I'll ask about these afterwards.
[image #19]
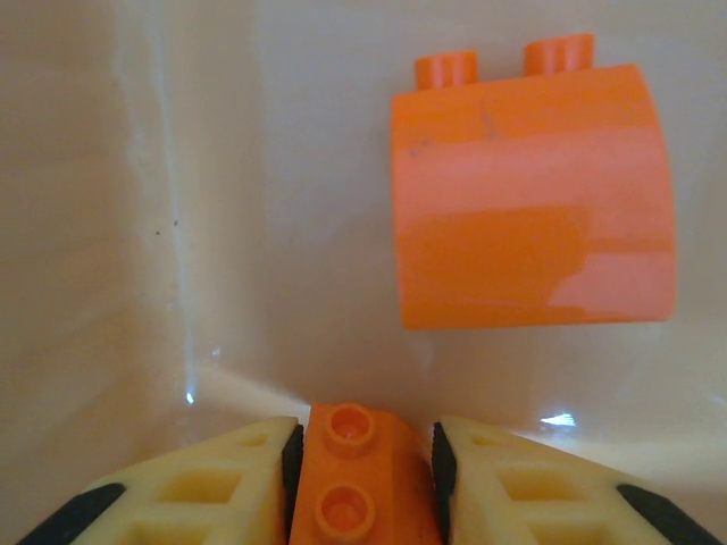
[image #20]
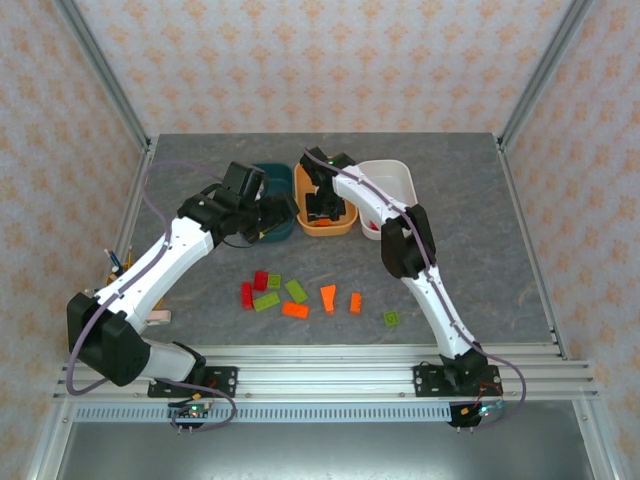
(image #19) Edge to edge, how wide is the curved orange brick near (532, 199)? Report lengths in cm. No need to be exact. 3
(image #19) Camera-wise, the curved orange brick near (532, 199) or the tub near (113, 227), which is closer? curved orange brick
